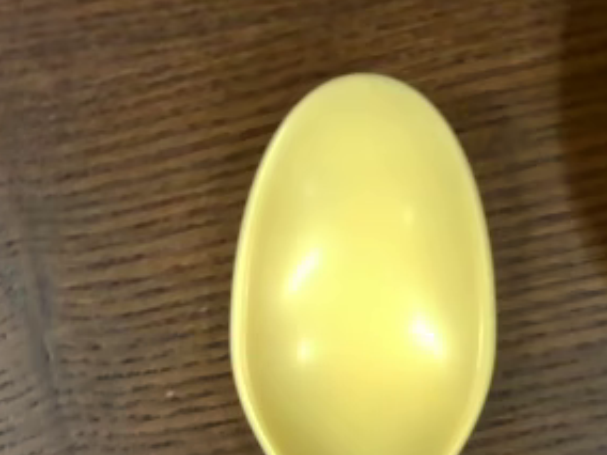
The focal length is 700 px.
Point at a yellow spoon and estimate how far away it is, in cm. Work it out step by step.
Position in the image: (362, 274)
Opposite edges: (236, 383), (488, 383)
Apparent size = 488 − 236 = 252 px
True size ≈ 3.1 cm
Depth = focal length × true size ÷ apparent size = 700 × 3.1 ÷ 252 = 8.6 cm
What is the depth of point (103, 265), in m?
0.096
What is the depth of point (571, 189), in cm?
9.7
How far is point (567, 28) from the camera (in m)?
0.095
